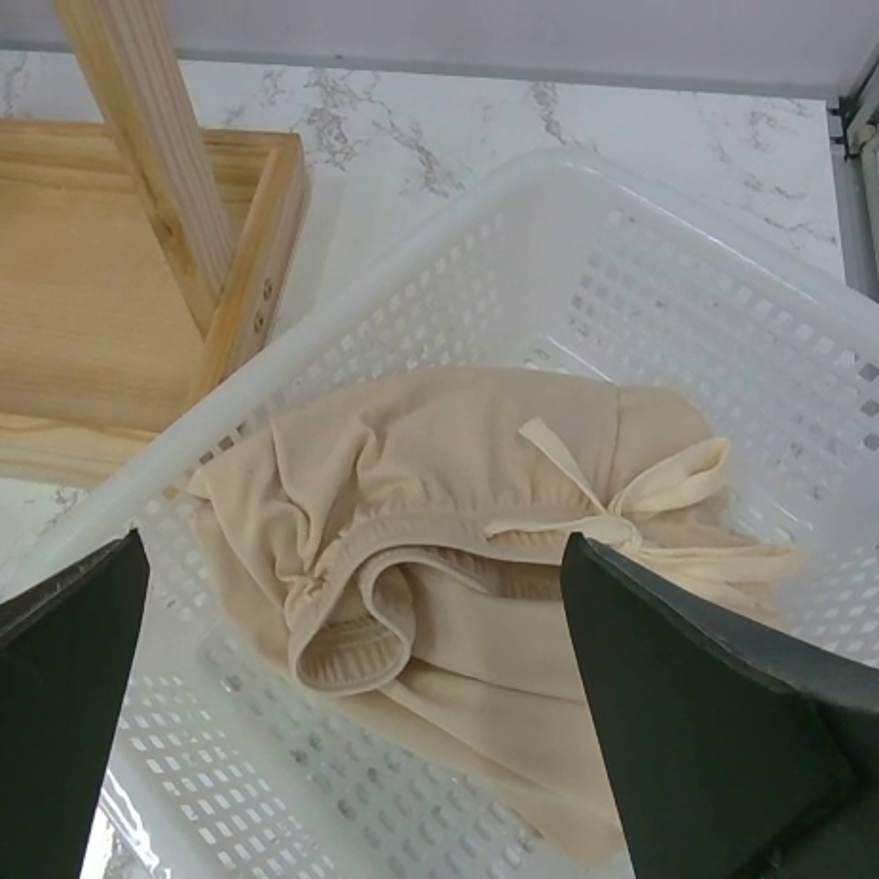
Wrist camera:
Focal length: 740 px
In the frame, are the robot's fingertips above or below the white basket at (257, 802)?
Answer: above
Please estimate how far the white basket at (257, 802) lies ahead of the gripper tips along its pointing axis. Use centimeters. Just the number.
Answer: 0.8
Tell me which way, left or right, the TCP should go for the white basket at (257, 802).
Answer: left
